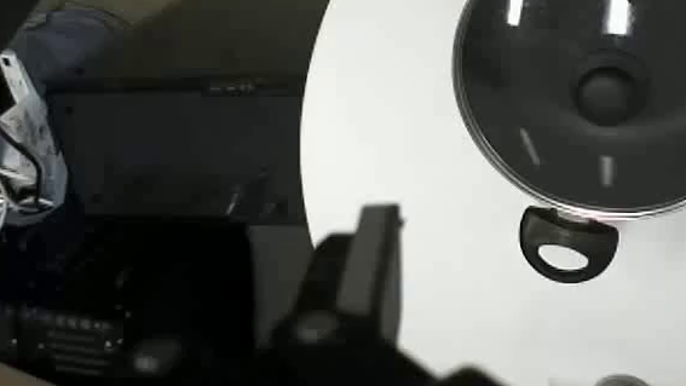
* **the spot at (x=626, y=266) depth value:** 86.5cm.
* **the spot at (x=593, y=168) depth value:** 72.4cm.
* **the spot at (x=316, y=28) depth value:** 138.8cm.
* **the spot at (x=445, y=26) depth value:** 81.8cm.
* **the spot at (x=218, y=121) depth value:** 128.5cm.
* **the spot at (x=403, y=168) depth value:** 91.3cm.
